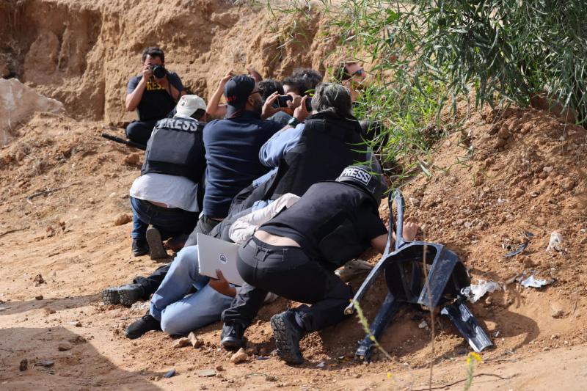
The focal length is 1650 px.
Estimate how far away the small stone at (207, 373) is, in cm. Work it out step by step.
Endpoints: (197, 374), (216, 372)
Real size ≈ 10.7 cm
Size in the image = sqrt((216 - 197)^2 + (374 - 372)^2) = 19 px
Depth = focal length * real size / size in the image = 1650 * 10.7 / 19 = 929.2 cm
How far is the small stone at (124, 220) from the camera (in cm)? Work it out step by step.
Endpoints: (113, 222), (132, 216)
Real size ≈ 20.0 cm
Size in the image = sqrt((132 - 113)^2 + (222 - 216)^2) = 20 px
Depth = focal length * real size / size in the image = 1650 * 20.0 / 20 = 1650.0 cm
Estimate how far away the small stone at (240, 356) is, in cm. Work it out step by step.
Endpoints: (230, 362), (245, 350)
Real size ≈ 10.9 cm
Size in the image = sqrt((245 - 230)^2 + (362 - 350)^2) = 19 px
Depth = focal length * real size / size in the image = 1650 * 10.9 / 19 = 946.6 cm
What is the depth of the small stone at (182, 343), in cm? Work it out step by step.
Endpoints: (173, 345), (190, 341)
Real size ≈ 11.1 cm
Size in the image = sqrt((190 - 173)^2 + (345 - 341)^2) = 17 px
Depth = focal length * real size / size in the image = 1650 * 11.1 / 17 = 1077.4 cm
